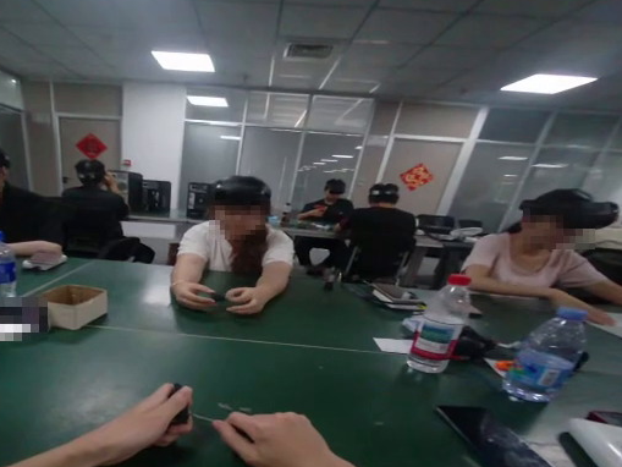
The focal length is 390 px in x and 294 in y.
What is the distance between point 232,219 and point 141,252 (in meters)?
2.584

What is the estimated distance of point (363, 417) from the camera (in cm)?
50.4

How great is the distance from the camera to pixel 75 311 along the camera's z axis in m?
0.653

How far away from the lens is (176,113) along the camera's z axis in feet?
21.336

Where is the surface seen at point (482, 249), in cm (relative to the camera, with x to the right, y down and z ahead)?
(63.7, 10.4, 173.7)

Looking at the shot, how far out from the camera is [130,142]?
22.260 feet

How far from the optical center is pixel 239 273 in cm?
131.5

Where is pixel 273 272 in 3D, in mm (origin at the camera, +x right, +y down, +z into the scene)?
(-113, 151, 1171)

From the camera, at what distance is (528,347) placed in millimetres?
677

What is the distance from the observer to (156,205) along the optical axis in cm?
410.9

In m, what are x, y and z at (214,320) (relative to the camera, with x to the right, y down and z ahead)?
(-0.217, 0.254, 0.838)

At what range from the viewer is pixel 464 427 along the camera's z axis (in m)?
0.528

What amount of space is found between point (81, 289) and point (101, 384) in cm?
38.2

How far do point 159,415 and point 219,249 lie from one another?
1.046 m

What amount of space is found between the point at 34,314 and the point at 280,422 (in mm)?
533

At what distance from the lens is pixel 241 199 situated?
4.255ft
